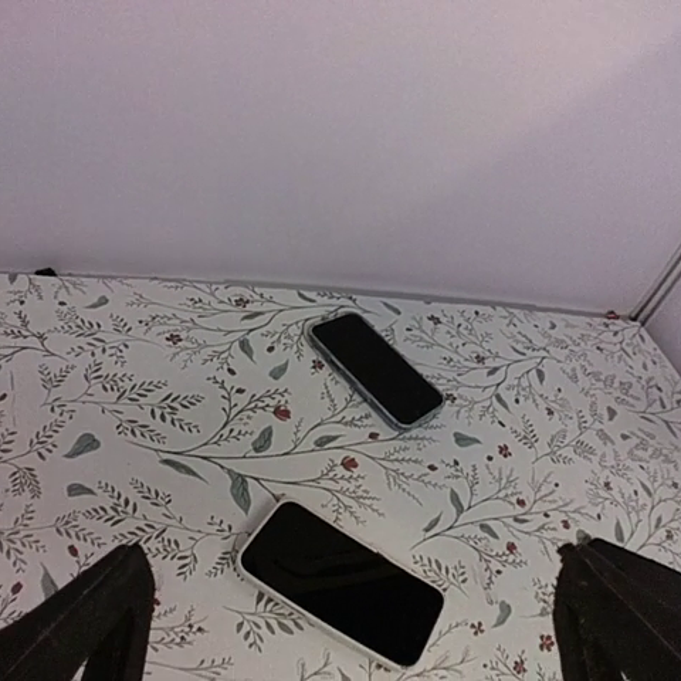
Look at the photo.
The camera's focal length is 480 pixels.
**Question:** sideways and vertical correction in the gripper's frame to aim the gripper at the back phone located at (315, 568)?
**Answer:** 0.025 metres to the left and 0.197 metres down.

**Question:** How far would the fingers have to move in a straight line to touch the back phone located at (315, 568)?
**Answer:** 0.249 metres.

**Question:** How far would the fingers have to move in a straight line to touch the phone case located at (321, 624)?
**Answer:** 0.241 metres.

